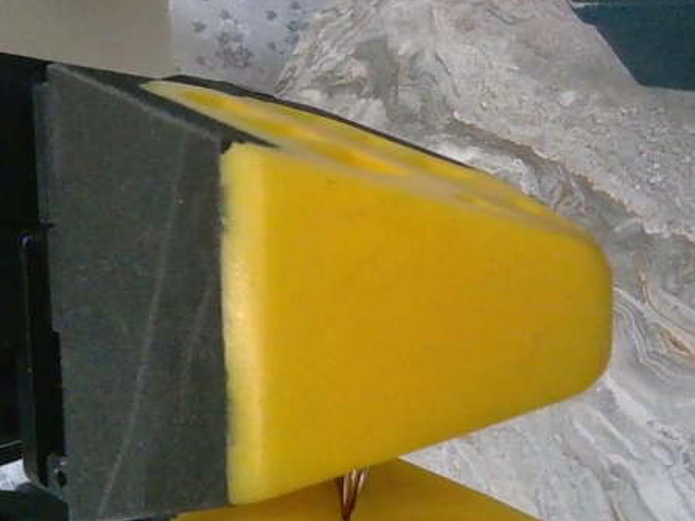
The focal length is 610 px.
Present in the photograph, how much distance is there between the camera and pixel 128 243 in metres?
0.065

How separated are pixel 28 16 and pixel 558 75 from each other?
0.331 metres

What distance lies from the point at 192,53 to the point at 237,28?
2.32 inches

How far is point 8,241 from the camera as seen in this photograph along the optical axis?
88mm

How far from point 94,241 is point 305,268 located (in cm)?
3.0

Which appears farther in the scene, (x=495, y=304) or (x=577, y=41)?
(x=577, y=41)

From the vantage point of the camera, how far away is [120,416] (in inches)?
2.69

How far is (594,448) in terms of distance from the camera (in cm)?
27.6

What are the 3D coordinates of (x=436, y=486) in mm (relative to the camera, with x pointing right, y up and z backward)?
(11, -29, -79)

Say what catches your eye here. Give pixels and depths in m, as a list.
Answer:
- key (345,493): 0.077 m

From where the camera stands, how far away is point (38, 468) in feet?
0.297

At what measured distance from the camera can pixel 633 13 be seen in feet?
0.854

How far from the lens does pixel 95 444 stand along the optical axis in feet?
0.237

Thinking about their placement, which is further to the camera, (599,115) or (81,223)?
(599,115)

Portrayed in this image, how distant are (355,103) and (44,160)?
0.452 m

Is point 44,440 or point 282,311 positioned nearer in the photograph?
point 282,311

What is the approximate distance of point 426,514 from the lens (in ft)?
0.237

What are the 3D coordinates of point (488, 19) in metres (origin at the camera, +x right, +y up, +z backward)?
(0.101, 0.172, -0.431)
